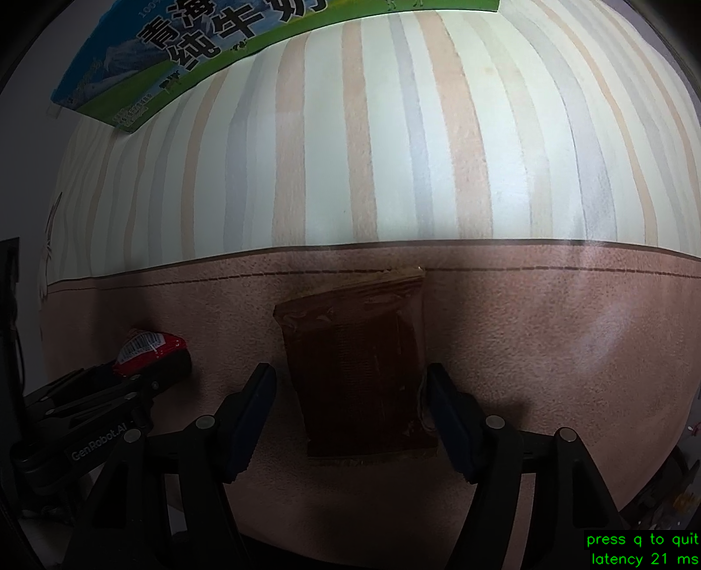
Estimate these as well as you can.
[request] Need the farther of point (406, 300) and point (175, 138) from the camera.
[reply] Point (175, 138).
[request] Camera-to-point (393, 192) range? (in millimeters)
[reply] Approx. 92 millimetres.
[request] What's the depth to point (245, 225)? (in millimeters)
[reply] Approx. 109 millimetres.
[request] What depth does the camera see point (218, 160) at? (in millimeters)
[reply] Approx. 112 millimetres.
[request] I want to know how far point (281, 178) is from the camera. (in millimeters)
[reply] Approx. 104 millimetres.
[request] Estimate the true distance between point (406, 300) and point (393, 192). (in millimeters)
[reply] Approx. 39 millimetres.
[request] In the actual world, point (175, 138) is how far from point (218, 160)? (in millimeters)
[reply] Approx. 57 millimetres.
